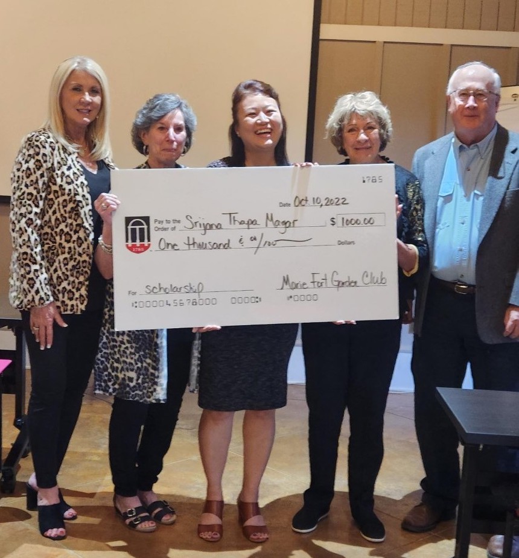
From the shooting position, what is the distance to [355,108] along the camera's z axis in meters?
2.25

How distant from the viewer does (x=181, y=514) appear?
2547 millimetres

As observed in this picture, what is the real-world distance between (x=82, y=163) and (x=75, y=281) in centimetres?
40

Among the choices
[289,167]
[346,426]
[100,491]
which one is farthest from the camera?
[346,426]

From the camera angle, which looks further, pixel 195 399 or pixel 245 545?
pixel 195 399

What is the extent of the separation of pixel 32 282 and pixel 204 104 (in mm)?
2530

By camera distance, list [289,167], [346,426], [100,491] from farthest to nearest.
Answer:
[346,426] → [100,491] → [289,167]

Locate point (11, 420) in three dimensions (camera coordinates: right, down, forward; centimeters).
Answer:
(-130, 75, 356)

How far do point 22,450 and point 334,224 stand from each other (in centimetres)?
171

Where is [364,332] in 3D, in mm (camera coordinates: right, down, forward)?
(357, 180, 2293)

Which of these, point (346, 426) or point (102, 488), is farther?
point (346, 426)

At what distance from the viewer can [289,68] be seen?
4289mm

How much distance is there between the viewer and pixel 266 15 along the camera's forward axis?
425cm

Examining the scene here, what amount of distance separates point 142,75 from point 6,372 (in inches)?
83.6

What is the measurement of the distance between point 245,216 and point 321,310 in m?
0.39

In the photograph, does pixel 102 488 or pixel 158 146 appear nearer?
pixel 158 146

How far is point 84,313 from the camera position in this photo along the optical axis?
2.25 metres

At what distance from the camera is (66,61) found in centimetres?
222

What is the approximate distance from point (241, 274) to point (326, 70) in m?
2.69

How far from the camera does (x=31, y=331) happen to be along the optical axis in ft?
7.22

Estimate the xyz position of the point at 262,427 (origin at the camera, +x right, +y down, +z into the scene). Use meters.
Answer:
(0.01, 0.52, 2.37)

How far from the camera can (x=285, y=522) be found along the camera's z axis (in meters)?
2.52

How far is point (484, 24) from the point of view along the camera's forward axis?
14.5 feet
